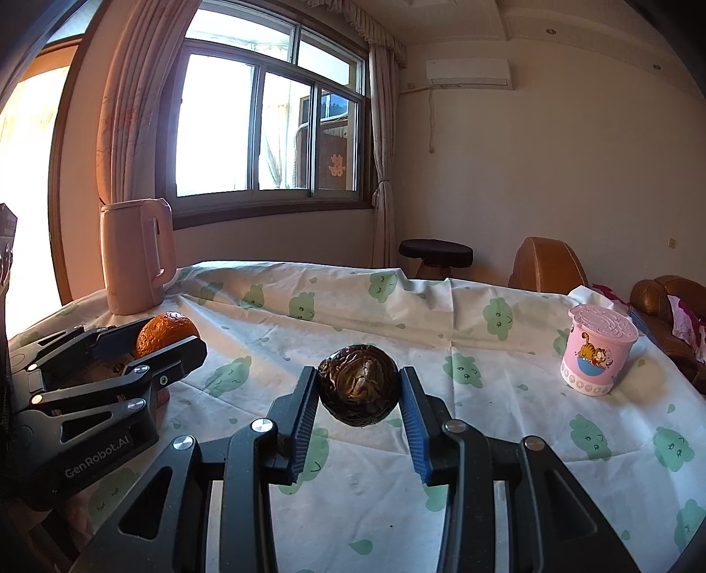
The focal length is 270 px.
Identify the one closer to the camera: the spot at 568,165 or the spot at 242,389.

spot at 242,389

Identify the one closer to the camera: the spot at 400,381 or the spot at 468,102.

spot at 400,381

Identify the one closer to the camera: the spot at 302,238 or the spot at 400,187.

spot at 302,238

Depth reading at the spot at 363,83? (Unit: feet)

6.1

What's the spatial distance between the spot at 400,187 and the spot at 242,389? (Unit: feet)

8.4

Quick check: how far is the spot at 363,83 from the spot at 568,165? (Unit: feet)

6.3

